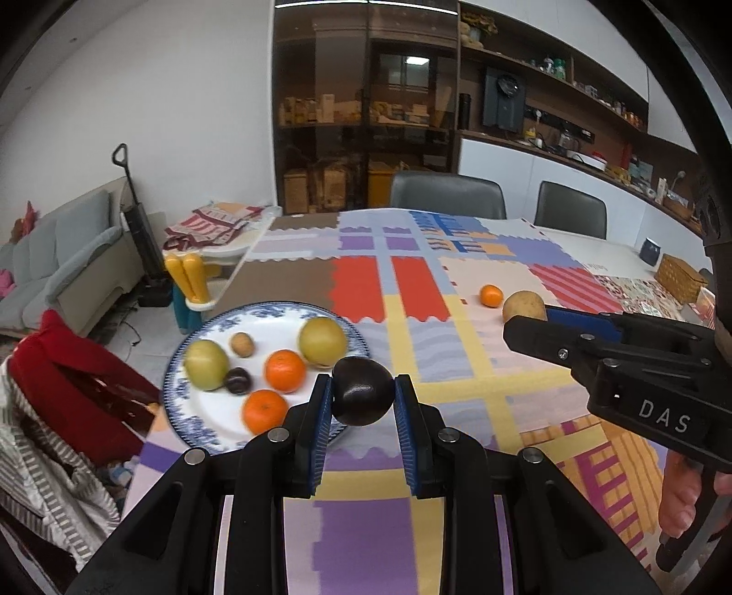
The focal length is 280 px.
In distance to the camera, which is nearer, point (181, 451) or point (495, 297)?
point (181, 451)

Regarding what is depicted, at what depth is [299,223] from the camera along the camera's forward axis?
63.1cm

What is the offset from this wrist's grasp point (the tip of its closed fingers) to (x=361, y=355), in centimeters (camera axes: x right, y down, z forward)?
(-0.1, 0.9, 15.0)

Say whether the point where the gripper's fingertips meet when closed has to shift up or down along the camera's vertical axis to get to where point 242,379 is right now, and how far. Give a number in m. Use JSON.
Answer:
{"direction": "down", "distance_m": 0.027}

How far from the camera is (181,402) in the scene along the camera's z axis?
0.719 feet

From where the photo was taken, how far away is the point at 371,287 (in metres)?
0.405

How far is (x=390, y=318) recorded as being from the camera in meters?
0.350

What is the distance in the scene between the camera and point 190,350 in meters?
0.229

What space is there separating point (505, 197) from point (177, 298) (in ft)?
5.614

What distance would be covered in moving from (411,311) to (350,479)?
0.227 m

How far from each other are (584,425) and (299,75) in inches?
60.77

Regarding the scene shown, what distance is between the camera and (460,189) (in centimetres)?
72.9

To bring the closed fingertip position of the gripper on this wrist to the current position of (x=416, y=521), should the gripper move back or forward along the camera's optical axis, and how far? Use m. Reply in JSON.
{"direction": "forward", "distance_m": 0.031}

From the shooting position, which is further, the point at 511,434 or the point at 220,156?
the point at 220,156

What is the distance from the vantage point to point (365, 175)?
1196mm

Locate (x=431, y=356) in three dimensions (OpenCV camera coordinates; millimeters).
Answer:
(75, 49, 298)

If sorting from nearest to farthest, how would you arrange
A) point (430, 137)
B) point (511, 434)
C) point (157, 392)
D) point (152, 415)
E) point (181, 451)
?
point (181, 451) → point (511, 434) → point (152, 415) → point (157, 392) → point (430, 137)

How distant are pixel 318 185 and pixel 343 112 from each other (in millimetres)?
397

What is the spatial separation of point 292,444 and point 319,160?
142.2 cm

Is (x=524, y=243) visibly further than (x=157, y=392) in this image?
Yes

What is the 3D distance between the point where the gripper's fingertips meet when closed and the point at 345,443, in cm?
11.4

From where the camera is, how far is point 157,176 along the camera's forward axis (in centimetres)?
130.1

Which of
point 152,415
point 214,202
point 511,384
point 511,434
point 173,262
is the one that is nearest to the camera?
point 511,434

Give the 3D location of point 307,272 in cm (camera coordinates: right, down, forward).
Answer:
(-8.8, -6.3, 44.0)

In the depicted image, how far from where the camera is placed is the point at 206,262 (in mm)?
1116

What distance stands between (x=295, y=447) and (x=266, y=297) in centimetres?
33.8

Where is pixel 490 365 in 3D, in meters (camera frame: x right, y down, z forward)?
(0.141, 0.060, 0.285)
